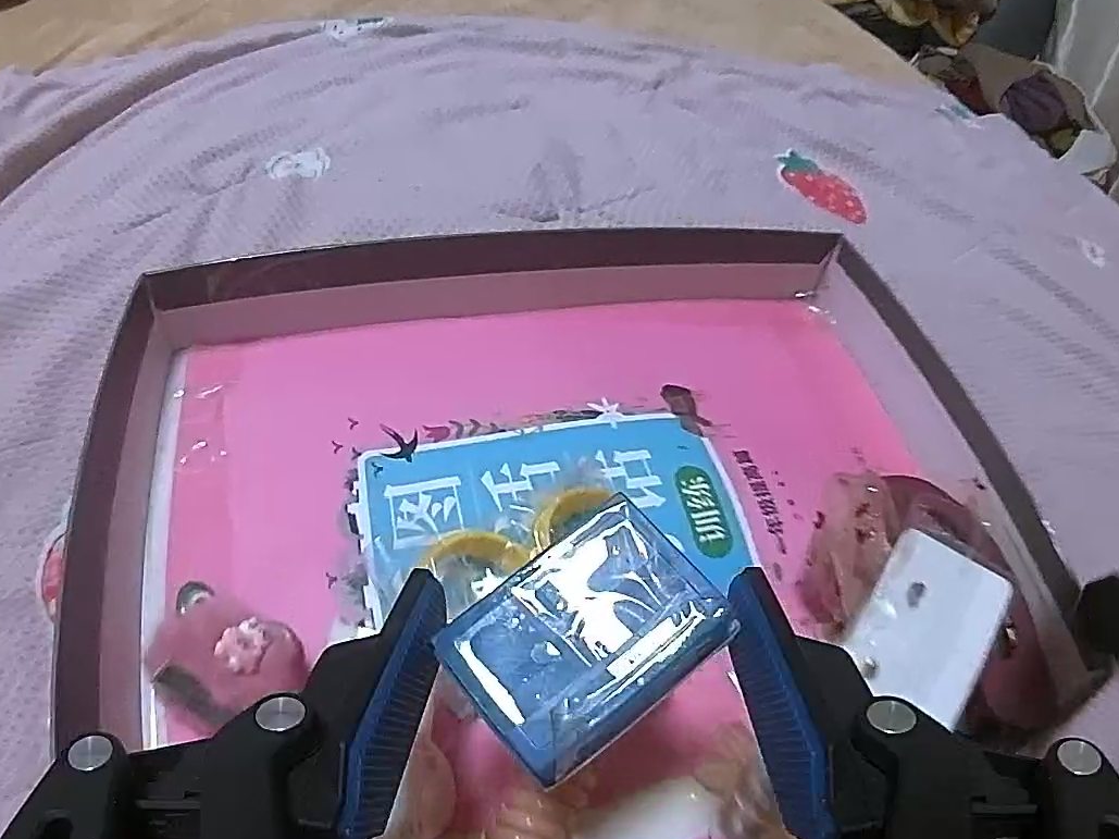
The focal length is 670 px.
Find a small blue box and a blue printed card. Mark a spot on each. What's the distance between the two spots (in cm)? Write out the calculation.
Small blue box: pixel (586, 643), depth: about 9.9 cm
Blue printed card: pixel (541, 483), depth: about 21.7 cm
Offset in the image plane: about 2.0 cm
Depth offset = 21.7 - 9.9 = 11.8 cm
Total distance = sqrt(offset in the image plane^2 + depth offset^2) = sqrt(2.0^2 + 11.8^2) = 12.0 cm
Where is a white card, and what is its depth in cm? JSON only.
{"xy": [937, 630], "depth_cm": 16.4}
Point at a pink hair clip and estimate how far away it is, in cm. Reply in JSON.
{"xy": [225, 646], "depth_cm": 13.8}
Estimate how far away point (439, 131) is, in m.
0.35
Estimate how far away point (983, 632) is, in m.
0.16
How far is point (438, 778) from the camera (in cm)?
15.3
